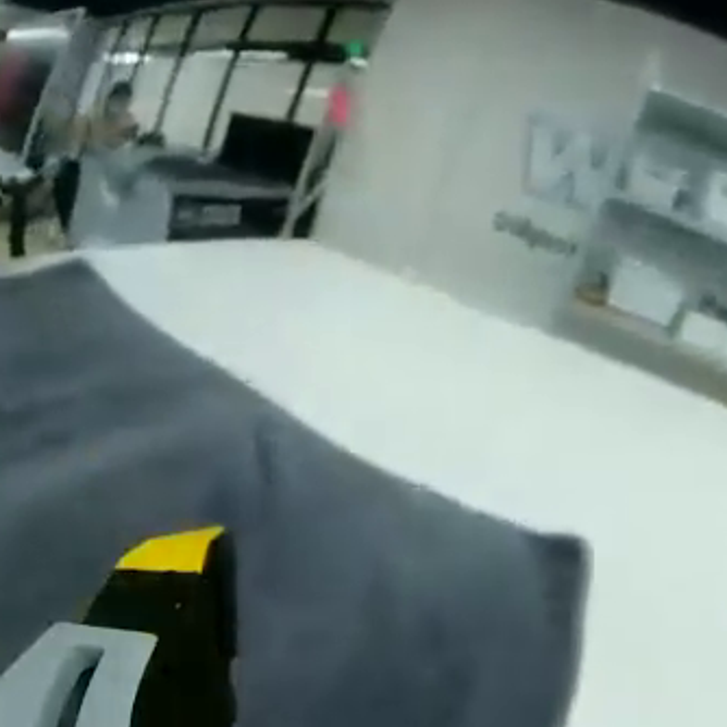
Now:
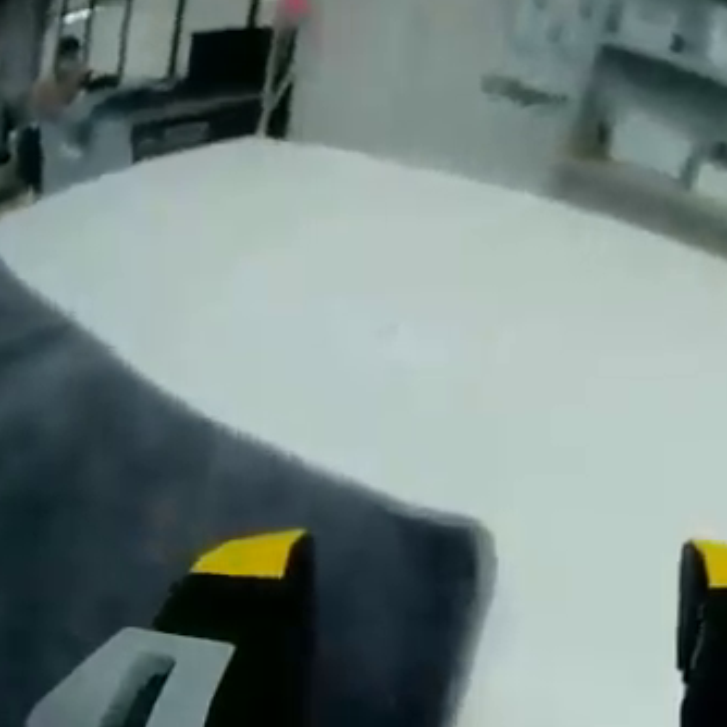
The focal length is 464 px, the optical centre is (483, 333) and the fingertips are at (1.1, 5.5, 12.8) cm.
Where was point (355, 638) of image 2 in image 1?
[494, 621]
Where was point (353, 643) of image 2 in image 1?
[492, 624]
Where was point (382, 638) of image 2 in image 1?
[516, 621]
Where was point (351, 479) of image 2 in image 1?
[480, 508]
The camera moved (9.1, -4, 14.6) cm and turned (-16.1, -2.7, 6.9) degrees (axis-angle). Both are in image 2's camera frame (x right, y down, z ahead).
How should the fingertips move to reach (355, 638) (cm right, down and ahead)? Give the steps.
In image 1: (494, 621)
Lens distortion: too large to triangulate
Depth ~ 15.6 cm
Right of the camera ~ -5.3 cm
Down from the camera ~ 12.6 cm
From the fingertips = (right, down, depth) - fingertips = (-5.3, 12.6, 15.6) - (1.1, 5.5, 12.8) = (-6.4, 7.1, 2.8) cm
Between the fingers? no
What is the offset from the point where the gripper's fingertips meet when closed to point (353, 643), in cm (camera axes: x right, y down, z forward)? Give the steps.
In image 1: (492, 624)
Lens distortion: too large to triangulate
Depth ~ 15.4 cm
Right of the camera ~ -5.3 cm
Down from the camera ~ 12.7 cm
From the fingertips = (right, down, depth) - fingertips = (-5.3, 12.7, 15.4) - (1.1, 5.5, 12.8) = (-6.4, 7.2, 2.6) cm
Between the fingers? no
